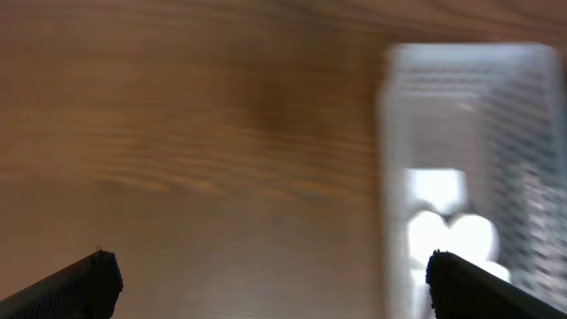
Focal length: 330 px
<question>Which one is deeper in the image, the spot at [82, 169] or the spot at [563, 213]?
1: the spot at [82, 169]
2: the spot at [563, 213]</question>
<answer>1</answer>
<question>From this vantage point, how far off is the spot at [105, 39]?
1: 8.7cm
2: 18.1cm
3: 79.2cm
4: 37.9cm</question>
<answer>4</answer>
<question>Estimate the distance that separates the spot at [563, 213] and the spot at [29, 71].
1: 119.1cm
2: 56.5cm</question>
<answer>2</answer>
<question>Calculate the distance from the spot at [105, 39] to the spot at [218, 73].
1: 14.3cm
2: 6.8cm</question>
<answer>1</answer>
